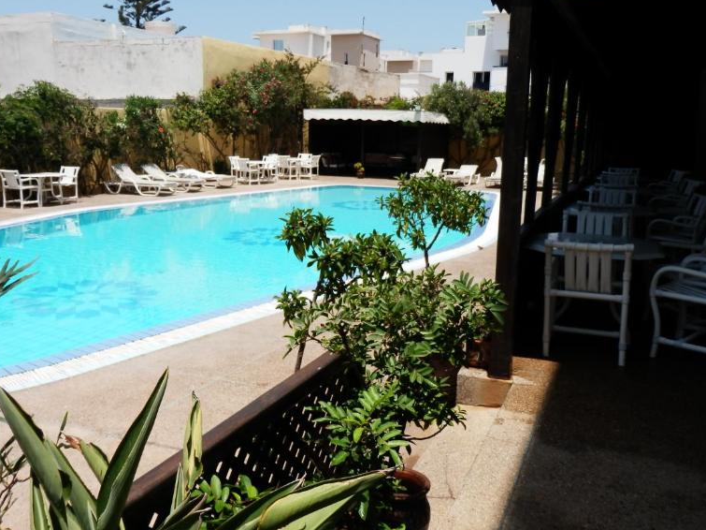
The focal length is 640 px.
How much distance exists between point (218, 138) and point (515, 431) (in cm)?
1817

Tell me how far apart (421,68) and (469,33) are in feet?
14.3

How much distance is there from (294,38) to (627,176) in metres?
40.5

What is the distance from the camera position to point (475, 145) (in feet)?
71.2

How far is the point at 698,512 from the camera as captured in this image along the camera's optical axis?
2.60 meters

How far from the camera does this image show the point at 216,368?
15.9ft

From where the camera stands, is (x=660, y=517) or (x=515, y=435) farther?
(x=515, y=435)

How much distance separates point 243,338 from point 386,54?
4819 cm

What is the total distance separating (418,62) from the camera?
4682 cm

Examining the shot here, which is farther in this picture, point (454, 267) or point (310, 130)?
point (310, 130)

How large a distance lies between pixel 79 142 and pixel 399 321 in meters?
15.1

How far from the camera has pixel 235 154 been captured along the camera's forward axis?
20.9 m

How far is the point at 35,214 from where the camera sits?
41.6 feet

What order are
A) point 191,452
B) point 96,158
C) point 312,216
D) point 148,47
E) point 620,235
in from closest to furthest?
point 191,452
point 312,216
point 620,235
point 96,158
point 148,47

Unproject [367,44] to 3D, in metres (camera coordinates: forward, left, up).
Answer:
(45.95, -1.09, 15.95)

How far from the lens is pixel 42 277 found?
971 centimetres

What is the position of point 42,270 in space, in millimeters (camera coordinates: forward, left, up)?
(9972, 4774, -74)

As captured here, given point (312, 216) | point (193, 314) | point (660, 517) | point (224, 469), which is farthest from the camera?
point (193, 314)

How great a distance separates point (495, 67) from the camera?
37076 millimetres

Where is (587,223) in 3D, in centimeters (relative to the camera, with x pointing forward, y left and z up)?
(592, -218, 39)

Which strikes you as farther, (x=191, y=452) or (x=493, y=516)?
(x=493, y=516)

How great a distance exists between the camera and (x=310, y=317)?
2.87m

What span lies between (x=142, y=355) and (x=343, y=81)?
74.9ft
